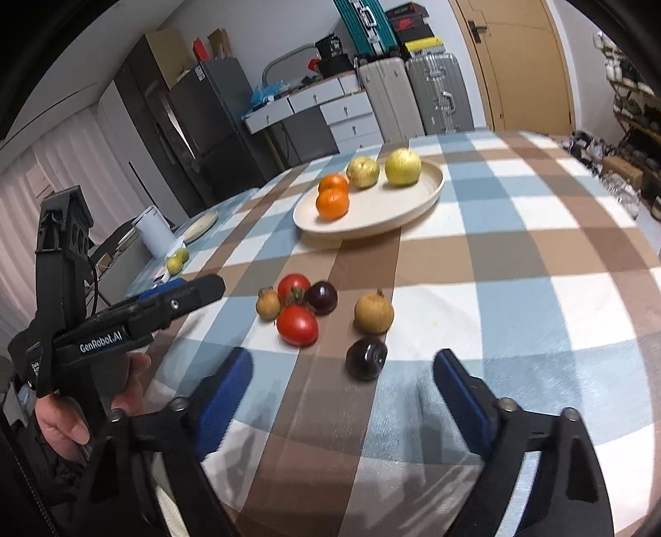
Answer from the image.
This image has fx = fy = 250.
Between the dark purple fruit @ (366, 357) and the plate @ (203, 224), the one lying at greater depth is the plate.
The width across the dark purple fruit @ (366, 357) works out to 24 millimeters.
